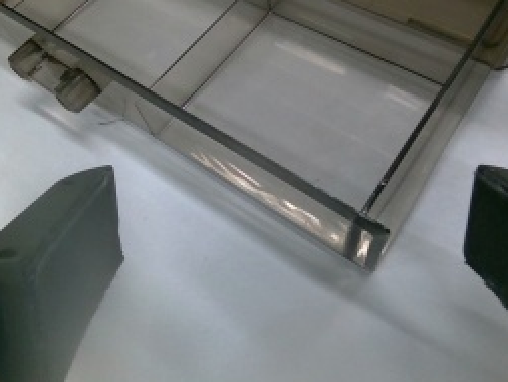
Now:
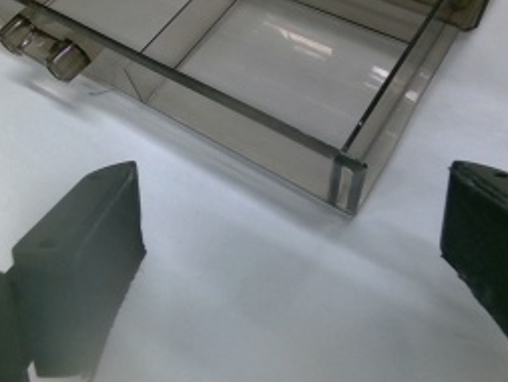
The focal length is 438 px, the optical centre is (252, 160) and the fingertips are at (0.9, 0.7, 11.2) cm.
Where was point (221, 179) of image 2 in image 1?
[231, 222]
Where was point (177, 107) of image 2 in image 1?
[188, 144]
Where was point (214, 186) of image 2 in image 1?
[223, 229]
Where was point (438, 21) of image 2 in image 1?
[470, 62]
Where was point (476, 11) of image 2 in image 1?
out of view
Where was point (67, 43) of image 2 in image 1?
[78, 72]
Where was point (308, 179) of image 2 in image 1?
[323, 230]
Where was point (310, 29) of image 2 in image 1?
[330, 62]
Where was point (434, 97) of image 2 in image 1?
[462, 142]
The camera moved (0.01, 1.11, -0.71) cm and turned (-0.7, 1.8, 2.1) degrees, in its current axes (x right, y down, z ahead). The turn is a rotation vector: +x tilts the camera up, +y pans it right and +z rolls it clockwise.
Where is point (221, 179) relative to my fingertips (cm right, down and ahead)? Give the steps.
Match in image 1: (231, 222)
Lens distortion: small
With the camera's turn undone = (231, 222) rotated by (0.7, -1.8, -2.1) degrees = (219, 218)
Disparity in y = 218 − 179 = 39 px
Pixels from centre = 218 − 160 = 58 px
Depth = (focal length × move down − pixels from centre × move ahead) / disparity = (438 × 1.11 − 58 × (-0.71)) / 39 = (486.18 − (-41.18)) / 39 = 527.36 / 39 = 13.5 cm
Right of the camera = (x − centre x) × depth / focal length = (221 − 252) × 13.5 / 438 = -1.0 cm
Down from the camera = (y − centre y) × depth / focal length = (179 − 160) × 13.5 / 438 = 0.6 cm
Offset = (right, down, depth) − fingertips = (-1.0, 0.6, 13.5) − (0.9, 0.7, 11.2) = (-1.9, -0.1, 2.3) cm
If I closed now, would that point be between the fingertips? no
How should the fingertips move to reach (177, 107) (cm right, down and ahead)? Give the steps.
Match in image 1: (188, 144)
Lens distortion: small
With the camera's turn undone = (188, 144) rotated by (0.7, -1.8, -2.1) degrees = (173, 141)
Disparity in y = 141 − 107 = 34 px
Pixels from centre = 141 − 160 = -19 px
Depth = (focal length × move down − pixels from centre × move ahead) / disparity = (438 × 1.11 − (-19) × (-0.71)) / 34 = (486.18 − 13.49) / 34 = 472.69 / 34 = 13.9 cm
Right of the camera = (x − centre x) × depth / focal length = (177 − 252) × 13.9 / 438 = -2.4 cm
Down from the camera = (y − centre y) × depth / focal length = (107 − 160) × 13.9 / 438 = -1.7 cm
Offset = (right, down, depth) − fingertips = (-2.4, -1.7, 13.9) − (0.9, 0.7, 11.2) = (-3.3, -2.4, 2.7) cm
If I closed now, would that point be between the fingertips? no
